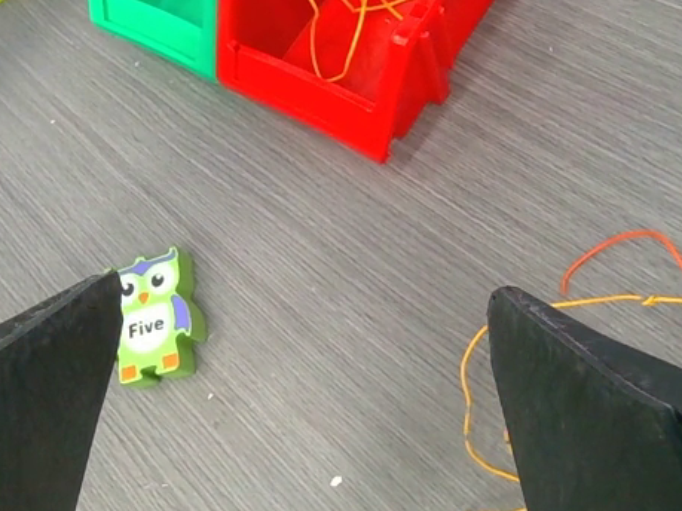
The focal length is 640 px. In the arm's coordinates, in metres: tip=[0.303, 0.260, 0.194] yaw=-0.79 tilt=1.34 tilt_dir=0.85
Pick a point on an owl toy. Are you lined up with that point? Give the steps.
Owl toy: pixel (164, 323)
Spot straight below the gripper: (424, 414)
Offset right in the picture: about -0.132 m
Offset up in the picture: about 0.052 m
Picture right, in the arm's axes = (cos(yaw), sin(yaw)) = (cos(-0.79), sin(-0.79)) = (0.704, -0.710)
Picture up, in the arm's axes = (-sin(yaw), cos(yaw)) = (0.710, 0.704)
Move = offset right * picture right + offset up * picture up = -0.132 * (0.704, -0.710) + 0.052 * (0.710, 0.704) = (-0.056, 0.130) m
Goal = tip + move = (0.303, 0.260) + (-0.056, 0.130) = (0.247, 0.390) m
Length of the move = sqrt((-0.056)^2 + 0.130^2) = 0.142 m
Lined up (within 0.02 m)? 0.142 >= 0.02, so no
